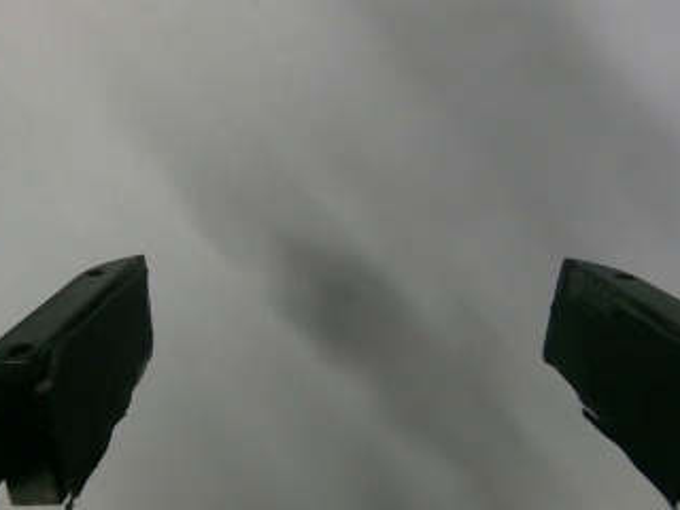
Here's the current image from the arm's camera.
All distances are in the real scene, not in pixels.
How far is the point at (464,149) from the point at (423,453)? -> It's about 0.099 metres.
How long would a straight line from the point at (262,447) to the point at (90,156) be? -> Roughly 0.110 metres.
Pick the farther one: the point at (262,447) or the point at (90,156). -> The farther one is the point at (262,447).
The point at (156,247) — depth? -> The depth is 0.141 metres.
